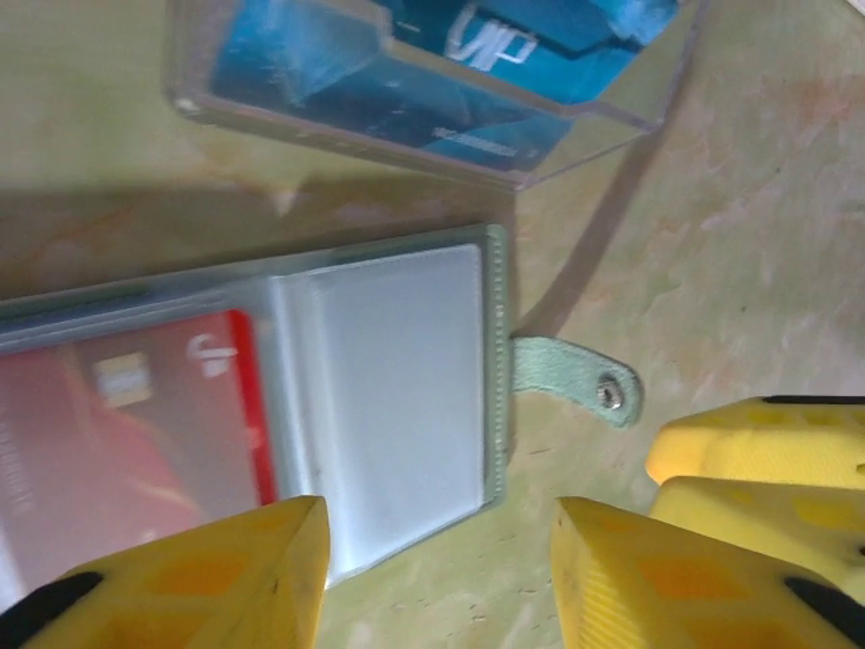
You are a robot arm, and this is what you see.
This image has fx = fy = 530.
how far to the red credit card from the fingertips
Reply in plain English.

My estimate: 6.9 centimeters.

